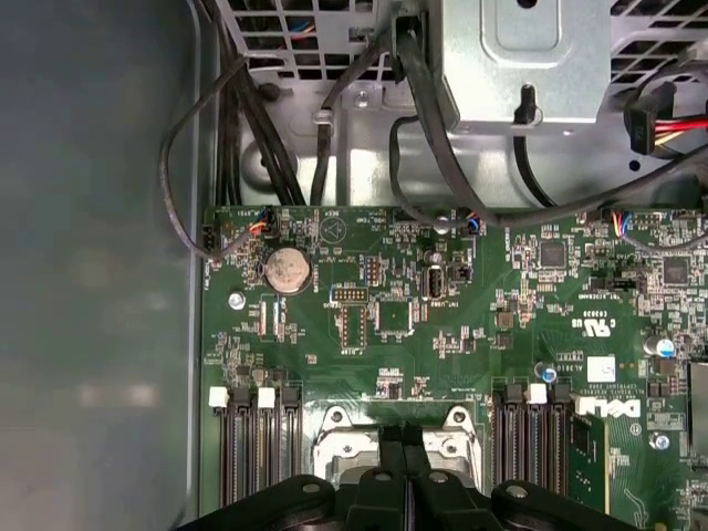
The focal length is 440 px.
Can you tell if the spot at (289, 28) is more than 10 centimeters away from the camera? Yes.
If I drew a straight line from the round coin battery at (290, 270) to the metal cage at (520, 68), how long would it be, in cm? 11.9 centimeters.
Q: distance between the spot at (194, 108) and the spot at (441, 297), in cm? 13.3 centimeters.
What is the depth value of the round coin battery at (290, 270), in cm? 19.6 centimeters.
So how far away from us is the metal cage at (520, 68) in this picture, in cm? 12.3 centimeters.
Range to the spot at (514, 125), in cm? 12.7 centimeters.
Along the viewing direction, how far away is the spot at (43, 95), in cm? 9.6 centimeters.
